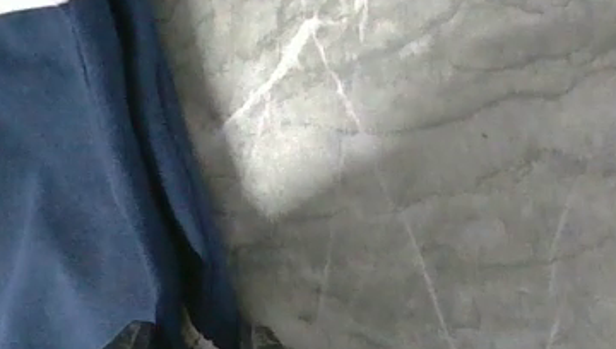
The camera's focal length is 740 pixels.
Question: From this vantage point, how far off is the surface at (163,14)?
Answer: 139 mm

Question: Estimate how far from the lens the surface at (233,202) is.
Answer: 143 mm

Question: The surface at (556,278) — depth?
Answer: 113 mm

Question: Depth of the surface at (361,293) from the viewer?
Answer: 133 mm

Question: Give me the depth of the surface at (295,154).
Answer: 132 mm

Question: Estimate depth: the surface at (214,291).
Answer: 144 mm

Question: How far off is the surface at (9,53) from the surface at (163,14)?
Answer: 43 mm

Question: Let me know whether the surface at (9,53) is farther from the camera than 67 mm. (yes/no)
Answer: Yes

